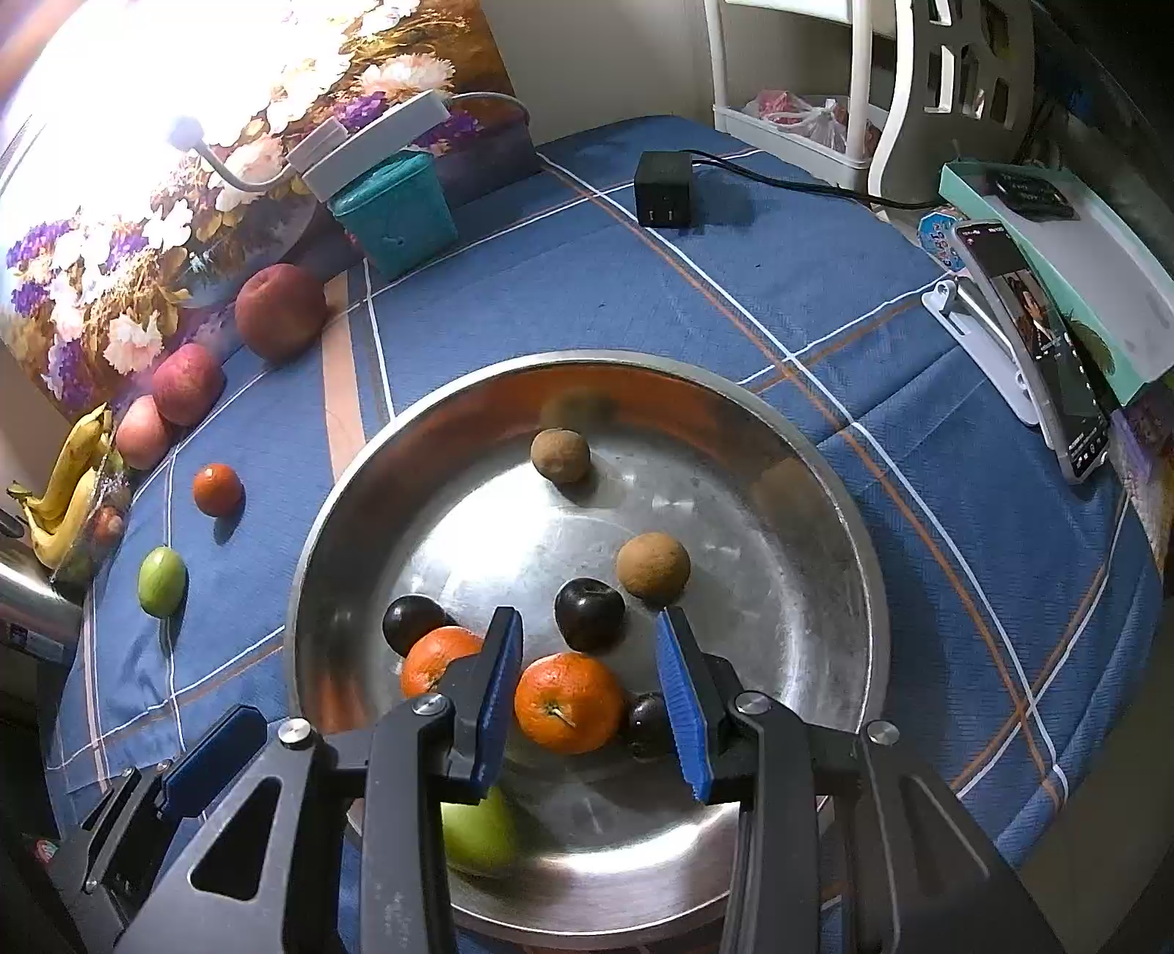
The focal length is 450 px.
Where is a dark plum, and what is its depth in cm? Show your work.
Position in the image: (589, 613)
Endpoints: (555, 617), (626, 617)
Size in the image = 626 - 555 = 71 px
Physical size ≈ 2.5 cm
Distance = focal length · physical size / size in the image = 450 · 2.5 / 71 = 15.8 cm
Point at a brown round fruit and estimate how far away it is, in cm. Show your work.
Position in the image: (654, 566)
Endpoints: (621, 546), (685, 588)
Size in the image = √((685 - 621)² + (588 - 546)²) = 77 px
Physical size ≈ 2.8 cm
Distance = focal length · physical size / size in the image = 450 · 2.8 / 77 = 16.4 cm
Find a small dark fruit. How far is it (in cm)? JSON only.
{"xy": [646, 723], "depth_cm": 13.3}
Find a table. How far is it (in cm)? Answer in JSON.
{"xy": [918, 368], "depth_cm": 18.9}
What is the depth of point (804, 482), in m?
0.149
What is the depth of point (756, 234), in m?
0.250
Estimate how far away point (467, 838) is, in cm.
11.1
